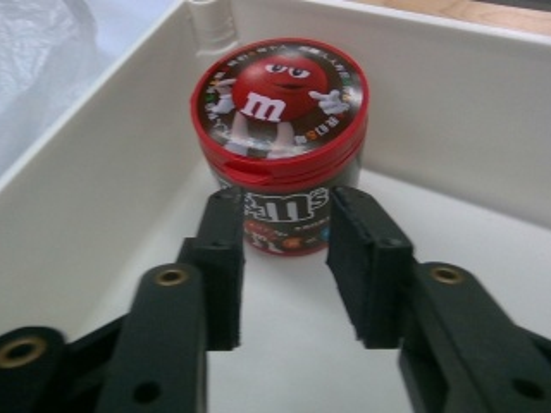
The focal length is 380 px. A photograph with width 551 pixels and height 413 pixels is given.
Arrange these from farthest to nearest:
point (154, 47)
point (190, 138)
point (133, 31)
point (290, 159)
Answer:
1. point (133, 31)
2. point (190, 138)
3. point (154, 47)
4. point (290, 159)

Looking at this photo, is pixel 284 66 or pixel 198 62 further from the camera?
pixel 198 62

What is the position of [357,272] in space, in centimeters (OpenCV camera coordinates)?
(1.8, 1.4, 8.1)

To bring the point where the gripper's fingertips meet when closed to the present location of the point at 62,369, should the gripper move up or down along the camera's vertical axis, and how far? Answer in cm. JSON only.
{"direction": "down", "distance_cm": 1.8}

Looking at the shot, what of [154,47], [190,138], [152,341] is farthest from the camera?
[190,138]

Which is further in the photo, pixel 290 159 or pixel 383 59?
pixel 383 59

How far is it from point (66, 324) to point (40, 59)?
126mm

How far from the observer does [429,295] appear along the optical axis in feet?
0.22

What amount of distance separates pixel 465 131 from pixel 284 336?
0.12 m

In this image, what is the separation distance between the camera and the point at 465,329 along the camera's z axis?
0.192 feet

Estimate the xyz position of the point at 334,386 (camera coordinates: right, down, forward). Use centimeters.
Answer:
(2.4, 7.3, 15.3)

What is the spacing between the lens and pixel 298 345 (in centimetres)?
16.3

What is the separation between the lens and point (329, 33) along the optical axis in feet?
0.53

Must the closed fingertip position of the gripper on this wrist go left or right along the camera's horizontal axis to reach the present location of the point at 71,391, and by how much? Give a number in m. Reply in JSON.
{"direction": "left", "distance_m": 0.038}

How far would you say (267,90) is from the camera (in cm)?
13.5

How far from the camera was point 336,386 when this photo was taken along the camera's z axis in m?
0.15

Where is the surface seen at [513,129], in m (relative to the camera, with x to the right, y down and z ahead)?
(0.097, -0.031, 0.153)

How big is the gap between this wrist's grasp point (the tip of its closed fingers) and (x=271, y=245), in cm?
5.8

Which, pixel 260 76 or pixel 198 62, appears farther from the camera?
pixel 198 62

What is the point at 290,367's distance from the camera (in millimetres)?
158

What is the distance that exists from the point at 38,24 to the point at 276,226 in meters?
0.16

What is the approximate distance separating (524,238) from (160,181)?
0.581ft

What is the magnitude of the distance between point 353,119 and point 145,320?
9.6cm

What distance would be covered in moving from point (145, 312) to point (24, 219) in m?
0.10

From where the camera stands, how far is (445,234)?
0.595 ft

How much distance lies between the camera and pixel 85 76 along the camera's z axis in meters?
0.20

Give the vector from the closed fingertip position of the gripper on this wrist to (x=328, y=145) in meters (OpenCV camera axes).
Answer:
(0.011, -0.027, 0.012)
